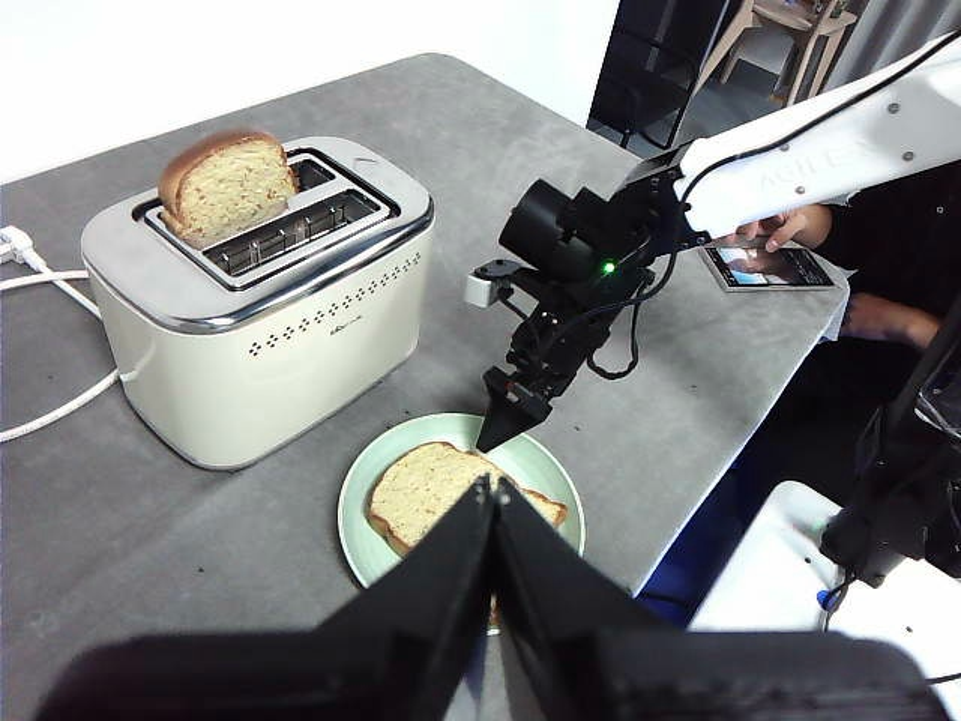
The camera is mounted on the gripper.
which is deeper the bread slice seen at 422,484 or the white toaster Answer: the bread slice
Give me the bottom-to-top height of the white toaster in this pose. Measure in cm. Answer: roughly 18.2 centimeters
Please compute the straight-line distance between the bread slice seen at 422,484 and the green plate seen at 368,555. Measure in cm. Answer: roughly 7.1 centimeters
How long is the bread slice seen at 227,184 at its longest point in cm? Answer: roughly 10.1 centimeters
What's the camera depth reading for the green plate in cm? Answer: roughly 52.7 centimeters
